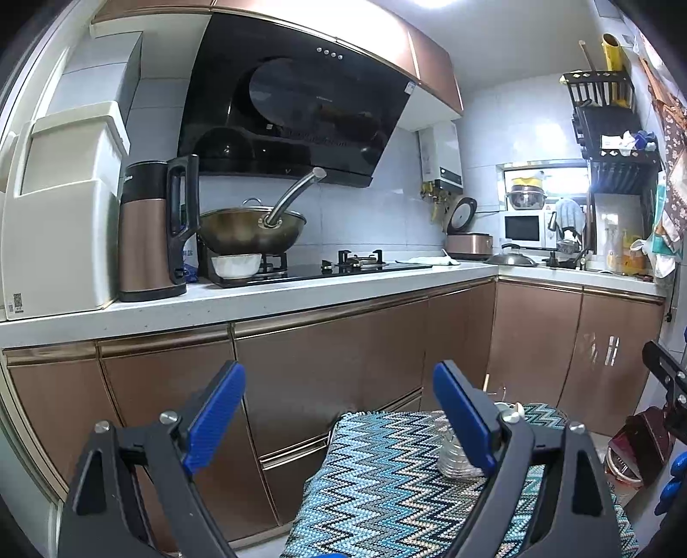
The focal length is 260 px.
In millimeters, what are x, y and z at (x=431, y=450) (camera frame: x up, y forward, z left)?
(-343, 462, -196)

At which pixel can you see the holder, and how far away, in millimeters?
(457, 462), 362 millimeters

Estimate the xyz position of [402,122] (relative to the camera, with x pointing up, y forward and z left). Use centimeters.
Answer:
(101.2, 133.5, -38.2)

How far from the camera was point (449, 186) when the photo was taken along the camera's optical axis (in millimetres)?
1529

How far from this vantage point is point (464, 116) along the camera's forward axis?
1.557 meters

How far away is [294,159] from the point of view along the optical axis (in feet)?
3.122

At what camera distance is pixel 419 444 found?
0.490 meters

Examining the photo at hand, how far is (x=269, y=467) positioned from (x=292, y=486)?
0.113m

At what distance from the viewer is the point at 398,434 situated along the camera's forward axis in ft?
1.743

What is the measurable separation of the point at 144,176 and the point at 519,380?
1.566 m

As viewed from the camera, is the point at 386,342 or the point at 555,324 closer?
the point at 386,342

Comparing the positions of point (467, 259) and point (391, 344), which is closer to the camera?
point (391, 344)

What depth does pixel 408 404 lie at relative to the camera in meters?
0.790

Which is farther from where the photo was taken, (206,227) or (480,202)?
(480,202)

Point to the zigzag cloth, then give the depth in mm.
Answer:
[387, 485], 383 mm

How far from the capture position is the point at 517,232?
1.418 metres

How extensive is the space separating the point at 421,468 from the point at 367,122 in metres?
1.174

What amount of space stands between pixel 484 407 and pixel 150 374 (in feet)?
1.568

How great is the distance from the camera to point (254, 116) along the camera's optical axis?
722 mm
